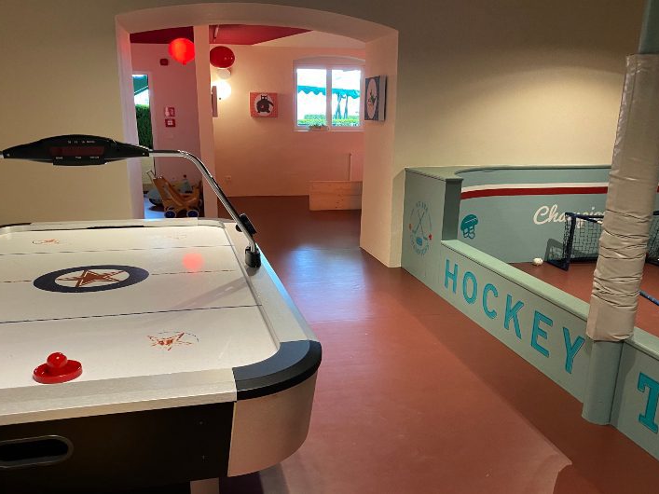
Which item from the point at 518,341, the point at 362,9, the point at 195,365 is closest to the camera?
the point at 195,365

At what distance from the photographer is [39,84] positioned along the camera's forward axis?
4.12m

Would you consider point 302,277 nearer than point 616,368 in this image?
No

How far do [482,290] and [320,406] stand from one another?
5.14 feet

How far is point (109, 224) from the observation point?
10.2 feet

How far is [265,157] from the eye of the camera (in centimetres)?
962

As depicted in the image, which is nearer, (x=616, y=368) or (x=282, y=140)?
(x=616, y=368)

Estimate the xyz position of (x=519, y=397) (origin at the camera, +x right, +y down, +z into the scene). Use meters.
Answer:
(1.04, 0.82, 2.86)

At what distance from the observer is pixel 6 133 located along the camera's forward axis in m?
4.15

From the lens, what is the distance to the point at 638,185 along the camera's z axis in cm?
232

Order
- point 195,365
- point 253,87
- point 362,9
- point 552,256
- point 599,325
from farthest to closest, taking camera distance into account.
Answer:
point 253,87, point 552,256, point 362,9, point 599,325, point 195,365

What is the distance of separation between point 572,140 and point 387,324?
317cm

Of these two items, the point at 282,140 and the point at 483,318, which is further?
the point at 282,140

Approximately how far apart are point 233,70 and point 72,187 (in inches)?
219

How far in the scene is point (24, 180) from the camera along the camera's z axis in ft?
13.9

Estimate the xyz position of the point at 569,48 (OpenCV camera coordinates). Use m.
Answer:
(2.36, -1.95, 5.15)

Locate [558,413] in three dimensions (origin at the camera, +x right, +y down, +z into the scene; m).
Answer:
(1.18, 0.86, 2.70)

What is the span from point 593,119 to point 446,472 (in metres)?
4.52

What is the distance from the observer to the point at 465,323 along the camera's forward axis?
3852mm

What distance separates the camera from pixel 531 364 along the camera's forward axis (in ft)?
10.5

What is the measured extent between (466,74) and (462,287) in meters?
2.23

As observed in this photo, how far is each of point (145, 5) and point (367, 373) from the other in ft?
10.9

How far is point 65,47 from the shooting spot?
13.5 feet
